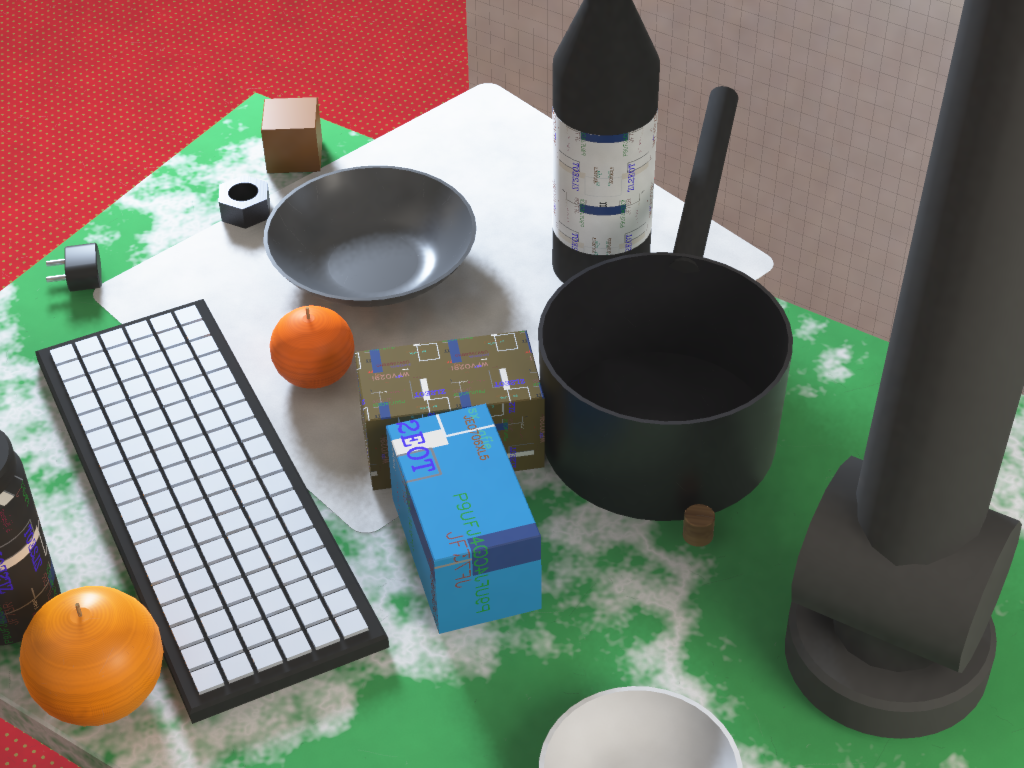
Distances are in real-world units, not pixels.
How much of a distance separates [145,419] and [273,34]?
171.9 cm

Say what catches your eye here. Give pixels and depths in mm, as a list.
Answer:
- block (292, 135): 1447 mm

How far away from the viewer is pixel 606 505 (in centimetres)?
119.8

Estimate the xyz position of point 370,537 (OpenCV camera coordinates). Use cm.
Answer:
(-9.5, 10.3, 118.8)

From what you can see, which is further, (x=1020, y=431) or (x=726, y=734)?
(x=1020, y=431)

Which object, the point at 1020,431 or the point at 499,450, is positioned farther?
the point at 1020,431

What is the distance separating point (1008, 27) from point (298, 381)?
61.9 centimetres

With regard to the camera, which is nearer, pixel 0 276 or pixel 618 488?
pixel 618 488

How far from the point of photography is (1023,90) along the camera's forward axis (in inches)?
31.93

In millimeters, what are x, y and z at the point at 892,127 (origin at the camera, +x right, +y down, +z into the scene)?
(348, -235, 1625)

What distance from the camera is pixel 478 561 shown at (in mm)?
1090

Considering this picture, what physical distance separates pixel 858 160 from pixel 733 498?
57.9 cm

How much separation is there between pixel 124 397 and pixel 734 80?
0.718 metres

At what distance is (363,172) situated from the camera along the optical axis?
1.417 meters

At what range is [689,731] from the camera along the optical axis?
41.59 inches

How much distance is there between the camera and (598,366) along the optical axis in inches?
51.05

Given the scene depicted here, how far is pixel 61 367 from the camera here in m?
1.285

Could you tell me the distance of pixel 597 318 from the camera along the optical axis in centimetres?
126.9
